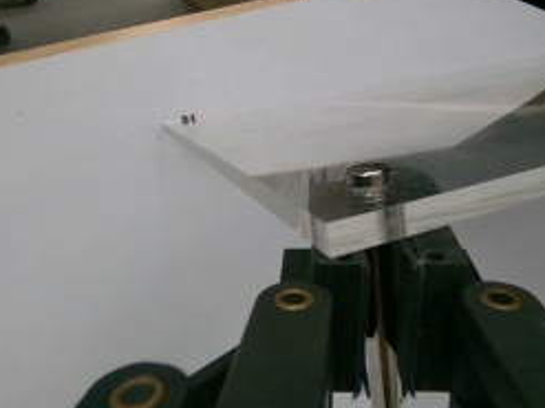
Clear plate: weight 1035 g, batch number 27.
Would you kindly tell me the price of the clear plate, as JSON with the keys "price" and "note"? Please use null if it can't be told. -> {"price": null, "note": "The price can't be told from the photo."}
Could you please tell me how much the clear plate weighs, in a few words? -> 1035 g
What's the camera depth reading for the thin metal pin near (387, 406)? -> around 9.1 centimetres
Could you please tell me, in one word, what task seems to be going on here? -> Insertion
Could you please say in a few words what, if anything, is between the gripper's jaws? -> A thin metal rod
